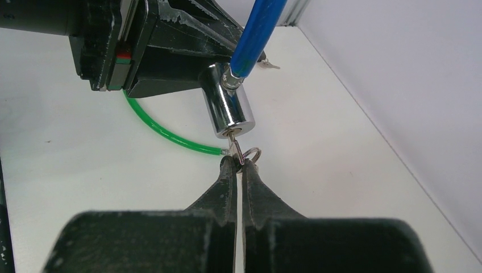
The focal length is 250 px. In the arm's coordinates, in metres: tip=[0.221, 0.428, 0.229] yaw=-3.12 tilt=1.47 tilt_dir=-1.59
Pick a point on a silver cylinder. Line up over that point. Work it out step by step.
Silver cylinder: pixel (226, 100)
Where the gripper would land: (184, 234)
Offset right in the picture ≈ -0.019 m (as if seen from straight overhead; perspective puts the point's pixel right of the landing spot)
Offset up in the picture ≈ 0.022 m
Picture right, in the arm's axes = (cos(yaw), sin(yaw)) = (cos(-3.12), sin(-3.12)) = (-1.000, -0.022)
Picture up, in the arm's axes = (-sin(yaw), cos(yaw)) = (0.022, -1.000)
Move = offset right * picture right + offset up * picture up = -0.019 * (-1.000, -0.022) + 0.022 * (0.022, -1.000) = (0.019, -0.022) m
New position = tip + move = (0.221, 0.428) + (0.019, -0.022) = (0.240, 0.406) m
Distance to move = sqrt(0.019^2 + (-0.022)^2) = 0.029 m
Lined up before the move (within 0.02 m)? 0.029 >= 0.02, so no
